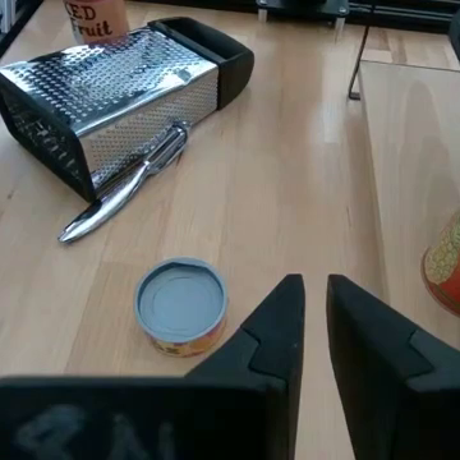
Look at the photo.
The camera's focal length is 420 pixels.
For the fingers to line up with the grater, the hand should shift 16.2 cm to the left.
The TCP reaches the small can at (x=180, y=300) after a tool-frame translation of 7.7 cm to the left, 9.4 cm down and 16.1 cm forward.
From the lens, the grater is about 34.3 cm away.
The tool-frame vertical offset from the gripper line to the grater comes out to 3.4 cm up.
